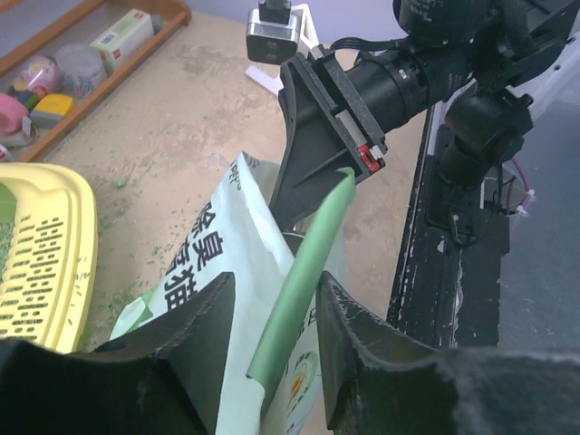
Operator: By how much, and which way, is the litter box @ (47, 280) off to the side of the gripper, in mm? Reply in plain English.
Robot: For the fingers to line up with the litter box @ (47, 280), the hand should shift 203 mm left.
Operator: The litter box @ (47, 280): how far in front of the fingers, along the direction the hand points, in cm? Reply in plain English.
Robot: Counting only the direction the gripper points, the litter box @ (47, 280) is ahead of the jaw tips by 8.3 cm.
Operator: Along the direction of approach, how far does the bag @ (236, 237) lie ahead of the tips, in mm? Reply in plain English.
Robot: The approach-axis offset between the TCP and the bag @ (236, 237) is 55 mm.
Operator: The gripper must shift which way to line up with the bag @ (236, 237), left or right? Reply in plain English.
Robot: In this image, the bag @ (236, 237) sits on the gripper's left.
